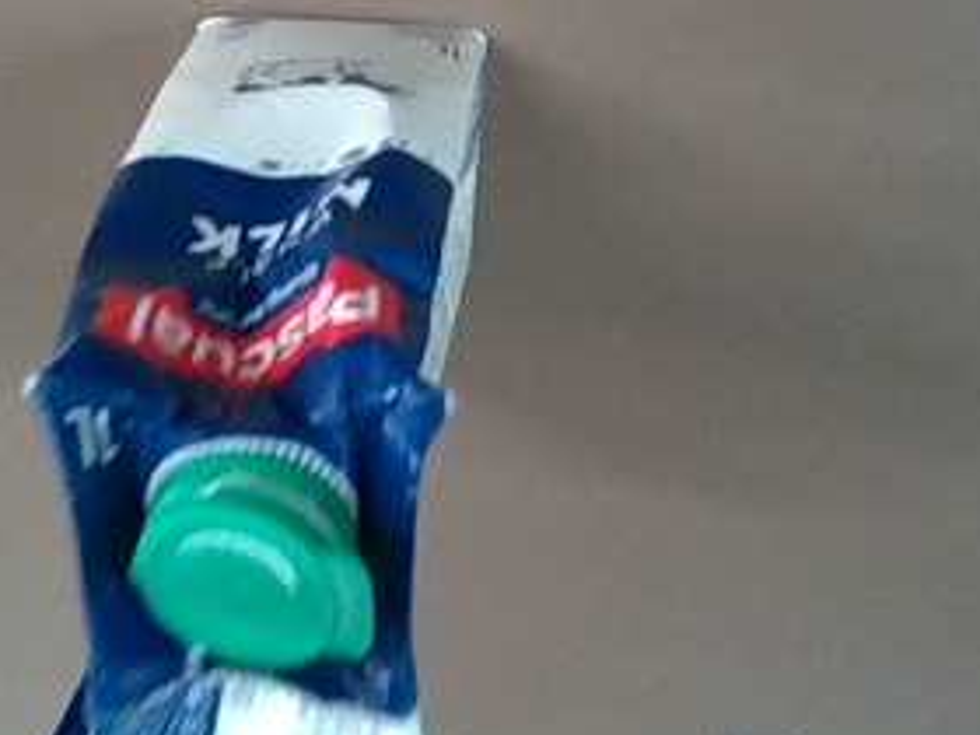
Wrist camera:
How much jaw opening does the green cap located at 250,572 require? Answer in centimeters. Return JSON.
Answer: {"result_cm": 3.2}
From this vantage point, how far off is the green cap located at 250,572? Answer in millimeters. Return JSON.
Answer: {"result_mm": 190}
